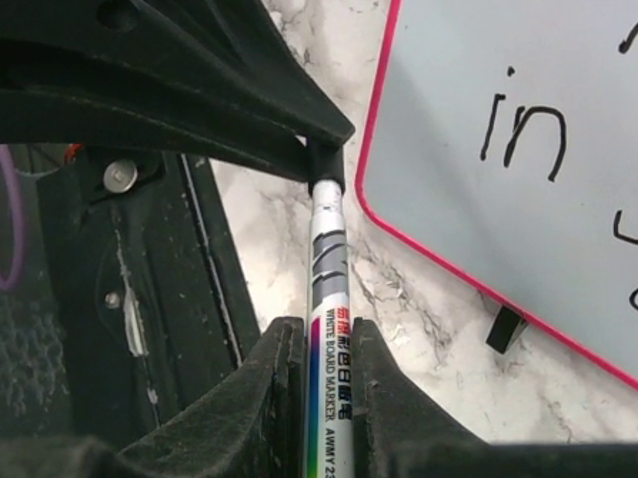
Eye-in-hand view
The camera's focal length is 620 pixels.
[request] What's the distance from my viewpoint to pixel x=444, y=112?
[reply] 33.2 cm.
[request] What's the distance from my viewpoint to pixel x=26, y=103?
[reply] 14.6 cm.
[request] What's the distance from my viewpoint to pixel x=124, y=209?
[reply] 49.7 cm.
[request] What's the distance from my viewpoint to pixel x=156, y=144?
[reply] 17.2 cm.
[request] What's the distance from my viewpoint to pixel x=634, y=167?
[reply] 27.6 cm.
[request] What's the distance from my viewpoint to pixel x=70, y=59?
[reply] 15.4 cm.
